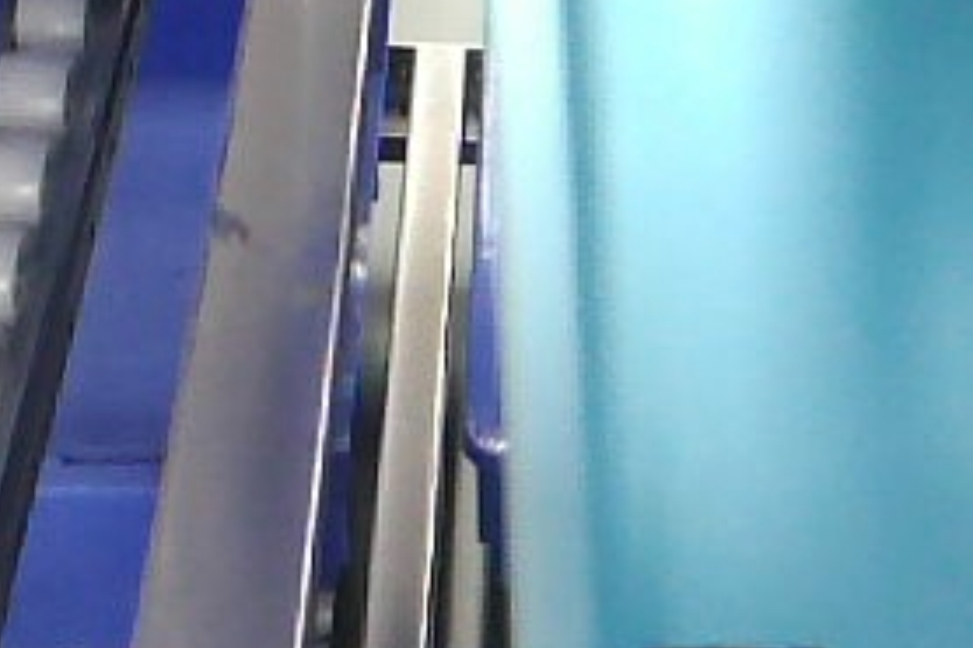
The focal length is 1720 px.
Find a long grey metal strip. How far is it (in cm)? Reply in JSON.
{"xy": [225, 604], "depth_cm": 38.4}
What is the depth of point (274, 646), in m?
0.38
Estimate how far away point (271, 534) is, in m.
0.40
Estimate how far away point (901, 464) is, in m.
0.21
